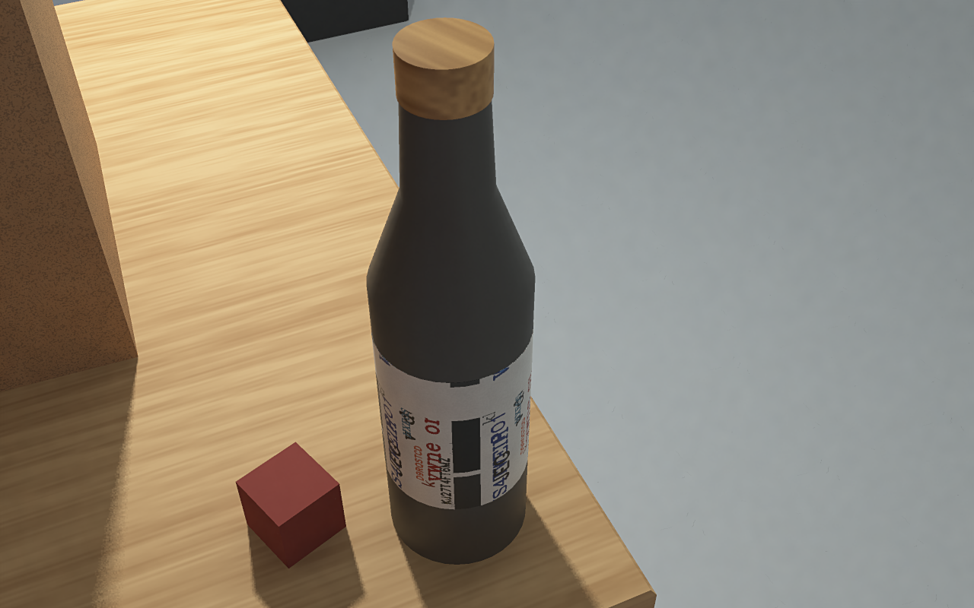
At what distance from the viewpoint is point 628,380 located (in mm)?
1378

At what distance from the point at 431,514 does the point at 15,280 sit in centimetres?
22.2

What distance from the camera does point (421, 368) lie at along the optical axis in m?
0.367

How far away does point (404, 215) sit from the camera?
0.344 m

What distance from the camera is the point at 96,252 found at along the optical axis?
488mm

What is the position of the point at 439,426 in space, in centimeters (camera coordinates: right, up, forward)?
(-1.7, -4.5, 38.7)

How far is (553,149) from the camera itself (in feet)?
5.745

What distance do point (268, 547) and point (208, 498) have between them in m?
0.040

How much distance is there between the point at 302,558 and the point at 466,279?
0.173 m

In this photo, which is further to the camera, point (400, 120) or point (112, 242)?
point (112, 242)

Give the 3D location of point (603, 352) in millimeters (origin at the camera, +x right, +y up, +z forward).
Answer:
(155, -65, 1414)

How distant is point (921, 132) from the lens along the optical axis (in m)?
1.785

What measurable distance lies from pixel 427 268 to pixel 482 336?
31 millimetres

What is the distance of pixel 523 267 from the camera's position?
36.3 centimetres

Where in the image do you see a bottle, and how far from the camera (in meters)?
(451, 308), 0.350 meters

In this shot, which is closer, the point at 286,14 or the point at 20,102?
the point at 20,102

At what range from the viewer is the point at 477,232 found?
0.342 m
